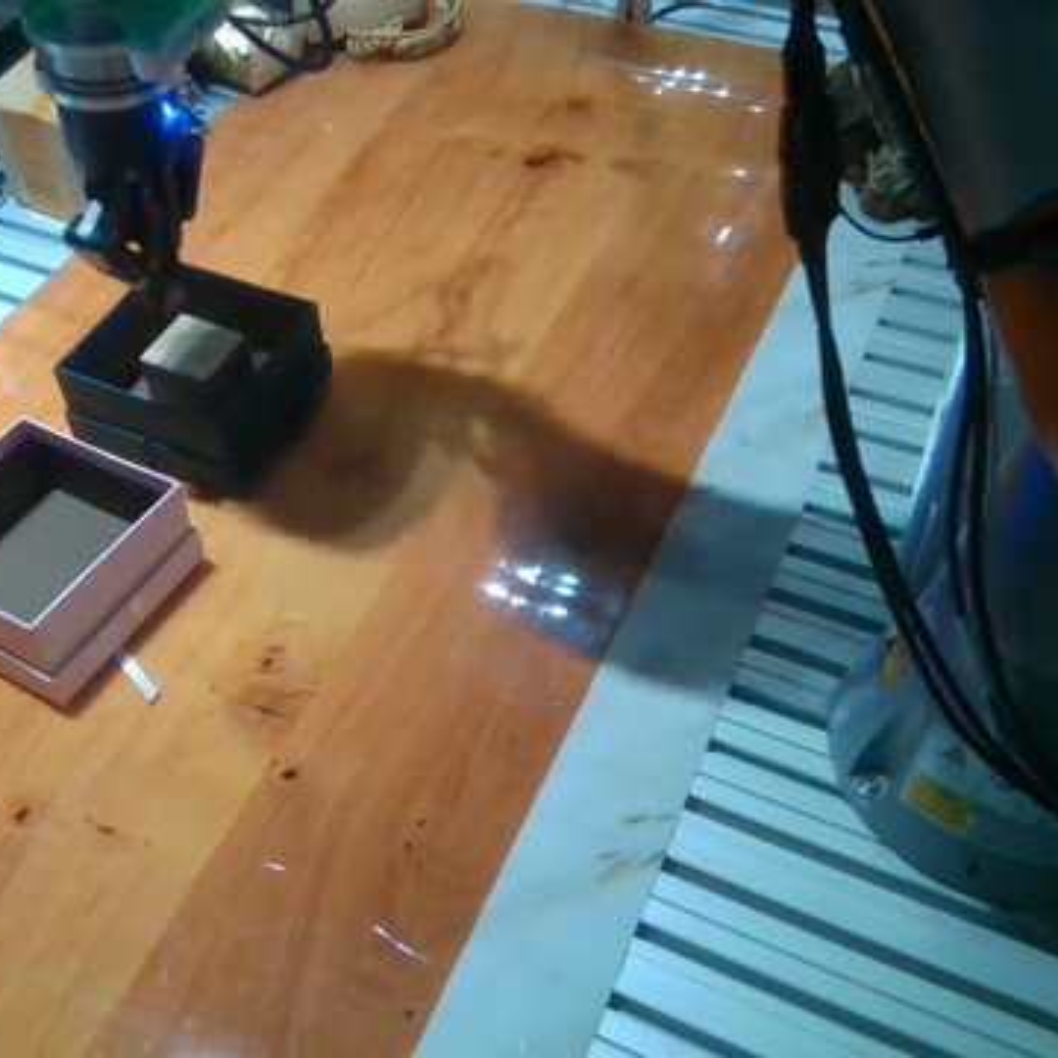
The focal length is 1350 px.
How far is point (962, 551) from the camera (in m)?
0.700
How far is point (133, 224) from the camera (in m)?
0.897
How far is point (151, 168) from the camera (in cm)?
87.8
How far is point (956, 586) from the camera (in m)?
0.698
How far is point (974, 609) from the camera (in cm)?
68.7
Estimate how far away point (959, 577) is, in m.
0.697
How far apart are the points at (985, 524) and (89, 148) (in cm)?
56.0
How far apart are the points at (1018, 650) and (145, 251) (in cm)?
58.9
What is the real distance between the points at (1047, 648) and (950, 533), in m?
0.081
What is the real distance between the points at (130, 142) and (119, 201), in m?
0.047
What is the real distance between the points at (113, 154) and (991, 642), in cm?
57.5
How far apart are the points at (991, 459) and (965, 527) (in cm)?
3.8
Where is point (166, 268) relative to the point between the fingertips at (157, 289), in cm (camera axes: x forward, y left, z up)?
0.3, -0.6, 1.5
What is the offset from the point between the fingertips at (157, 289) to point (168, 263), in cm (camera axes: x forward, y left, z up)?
-0.3, -0.9, 1.8
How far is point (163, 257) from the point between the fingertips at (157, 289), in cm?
2.3
